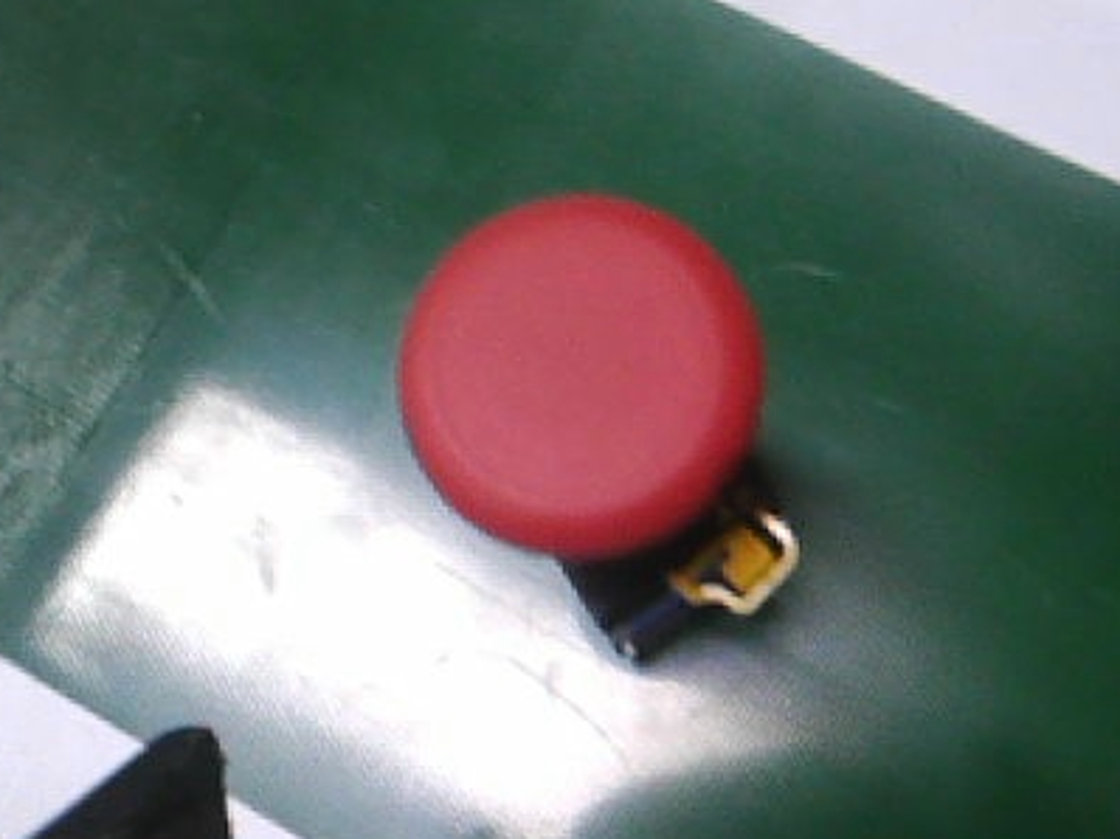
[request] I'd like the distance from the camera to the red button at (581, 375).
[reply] Looks like 14.5 centimeters.
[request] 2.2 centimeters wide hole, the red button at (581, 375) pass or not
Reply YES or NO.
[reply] NO
